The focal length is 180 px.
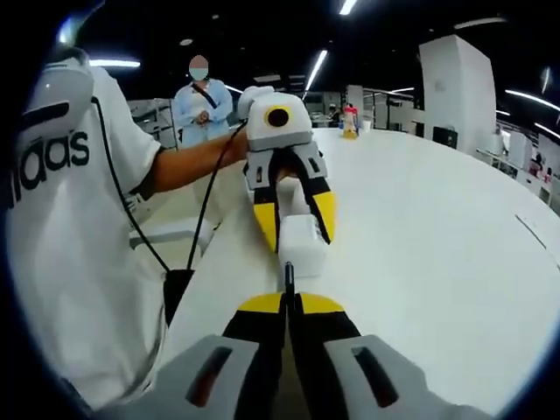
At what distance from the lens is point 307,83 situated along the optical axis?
508.1 centimetres

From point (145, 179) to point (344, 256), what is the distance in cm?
36.0

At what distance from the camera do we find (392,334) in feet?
0.300

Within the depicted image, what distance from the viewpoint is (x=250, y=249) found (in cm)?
18.7

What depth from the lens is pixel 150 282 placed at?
0.252m

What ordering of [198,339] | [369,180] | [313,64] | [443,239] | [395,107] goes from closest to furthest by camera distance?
[198,339] < [443,239] < [369,180] < [313,64] < [395,107]

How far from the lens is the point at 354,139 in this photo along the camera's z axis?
0.843 meters

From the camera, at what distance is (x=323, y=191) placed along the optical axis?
0.184m

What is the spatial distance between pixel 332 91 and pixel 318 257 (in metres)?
6.757

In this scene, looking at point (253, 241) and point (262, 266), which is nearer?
point (262, 266)

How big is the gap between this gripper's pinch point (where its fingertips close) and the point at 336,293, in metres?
0.027

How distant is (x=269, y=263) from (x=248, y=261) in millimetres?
22

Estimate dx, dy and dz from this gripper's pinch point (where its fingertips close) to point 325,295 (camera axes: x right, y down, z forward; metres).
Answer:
(0.016, 0.008, 0.004)

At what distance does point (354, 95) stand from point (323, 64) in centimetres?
186.3

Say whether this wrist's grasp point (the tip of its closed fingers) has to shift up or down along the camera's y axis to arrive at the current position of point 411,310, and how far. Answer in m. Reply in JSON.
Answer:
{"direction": "down", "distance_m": 0.019}

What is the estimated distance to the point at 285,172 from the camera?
0.786ft

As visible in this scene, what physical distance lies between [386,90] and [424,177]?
6.369 meters

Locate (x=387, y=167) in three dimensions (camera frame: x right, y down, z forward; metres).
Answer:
(0.244, -0.115, 0.410)

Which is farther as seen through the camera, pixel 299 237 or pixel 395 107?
pixel 395 107

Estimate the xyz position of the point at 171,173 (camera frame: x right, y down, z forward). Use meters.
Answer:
(-0.223, -0.074, 0.288)

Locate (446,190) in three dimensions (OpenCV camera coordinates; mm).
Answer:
(326, -48, 279)

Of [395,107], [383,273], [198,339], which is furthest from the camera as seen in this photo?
[395,107]

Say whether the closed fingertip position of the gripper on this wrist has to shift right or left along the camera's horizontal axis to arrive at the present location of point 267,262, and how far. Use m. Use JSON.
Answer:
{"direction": "left", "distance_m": 0.033}

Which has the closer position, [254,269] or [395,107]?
[254,269]

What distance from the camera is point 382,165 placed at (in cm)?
42.4

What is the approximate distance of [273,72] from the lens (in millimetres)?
4439

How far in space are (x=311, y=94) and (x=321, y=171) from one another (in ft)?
21.514
